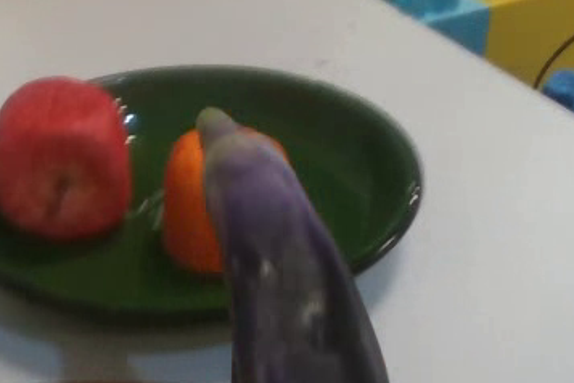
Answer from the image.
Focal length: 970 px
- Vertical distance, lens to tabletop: 27 cm
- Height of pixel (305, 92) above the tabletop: 3 cm
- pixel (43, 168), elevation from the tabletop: 4 cm
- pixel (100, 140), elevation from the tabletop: 5 cm
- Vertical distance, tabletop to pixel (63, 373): 0 cm
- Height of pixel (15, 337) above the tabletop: 0 cm
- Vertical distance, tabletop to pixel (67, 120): 6 cm
